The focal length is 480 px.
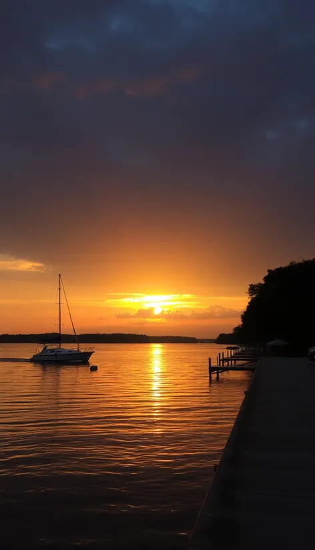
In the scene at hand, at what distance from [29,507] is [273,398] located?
12.6 m

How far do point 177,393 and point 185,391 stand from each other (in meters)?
2.24

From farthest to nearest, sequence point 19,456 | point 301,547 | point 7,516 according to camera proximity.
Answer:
point 19,456, point 7,516, point 301,547

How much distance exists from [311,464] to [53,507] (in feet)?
21.2

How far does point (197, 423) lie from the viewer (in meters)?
25.1

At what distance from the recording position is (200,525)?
731 centimetres

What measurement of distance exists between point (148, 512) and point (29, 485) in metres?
4.21

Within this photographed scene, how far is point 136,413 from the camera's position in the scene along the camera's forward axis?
2873 cm

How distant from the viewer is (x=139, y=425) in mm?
24484

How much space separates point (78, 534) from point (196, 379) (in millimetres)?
47454

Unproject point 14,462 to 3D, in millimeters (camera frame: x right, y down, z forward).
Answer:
(-4992, 6551, 16766)

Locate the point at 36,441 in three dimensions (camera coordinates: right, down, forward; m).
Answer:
(-5.10, 7.04, 20.25)

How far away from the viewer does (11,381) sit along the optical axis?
53812mm

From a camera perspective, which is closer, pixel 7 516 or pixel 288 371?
pixel 7 516

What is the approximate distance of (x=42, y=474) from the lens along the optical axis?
15234 millimetres

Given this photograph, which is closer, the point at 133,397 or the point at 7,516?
the point at 7,516

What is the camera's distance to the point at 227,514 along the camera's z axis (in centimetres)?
773

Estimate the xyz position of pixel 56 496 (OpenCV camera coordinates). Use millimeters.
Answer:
(-2735, 6003, 13008)

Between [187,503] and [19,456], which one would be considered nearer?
[187,503]

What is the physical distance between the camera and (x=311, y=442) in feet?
41.4

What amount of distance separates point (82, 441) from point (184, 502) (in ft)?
28.8

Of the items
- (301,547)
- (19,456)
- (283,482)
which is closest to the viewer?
(301,547)

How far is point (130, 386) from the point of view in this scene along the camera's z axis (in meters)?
48.4
